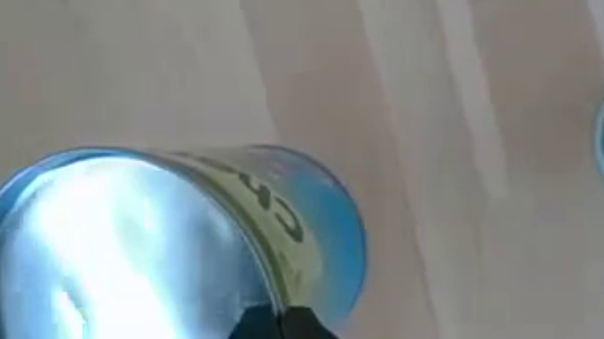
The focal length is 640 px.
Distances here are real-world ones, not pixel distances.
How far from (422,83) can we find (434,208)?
2.21 inches

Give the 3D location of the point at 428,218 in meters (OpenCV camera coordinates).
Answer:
(0.056, 0.023, 0.300)

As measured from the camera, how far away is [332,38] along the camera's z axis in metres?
0.294

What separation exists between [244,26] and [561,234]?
0.560 feet

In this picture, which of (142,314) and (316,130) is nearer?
(142,314)

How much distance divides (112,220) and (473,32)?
220mm

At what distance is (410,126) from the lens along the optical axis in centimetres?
29.8

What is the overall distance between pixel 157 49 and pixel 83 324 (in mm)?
189

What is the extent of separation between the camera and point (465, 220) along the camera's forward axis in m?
0.301

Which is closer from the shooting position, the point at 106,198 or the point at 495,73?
the point at 106,198

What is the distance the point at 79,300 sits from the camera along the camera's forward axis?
121mm

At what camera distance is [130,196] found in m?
0.119

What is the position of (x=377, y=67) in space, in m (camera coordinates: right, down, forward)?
(0.032, -0.044, 0.296)

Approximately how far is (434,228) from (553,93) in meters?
0.078

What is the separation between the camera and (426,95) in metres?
0.298

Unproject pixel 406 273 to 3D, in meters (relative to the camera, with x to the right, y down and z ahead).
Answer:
(0.047, 0.048, 0.300)

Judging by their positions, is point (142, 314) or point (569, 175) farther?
point (569, 175)

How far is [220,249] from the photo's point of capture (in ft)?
0.389

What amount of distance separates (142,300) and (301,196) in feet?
0.169

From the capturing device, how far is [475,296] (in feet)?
0.992

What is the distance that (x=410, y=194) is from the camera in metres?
0.299
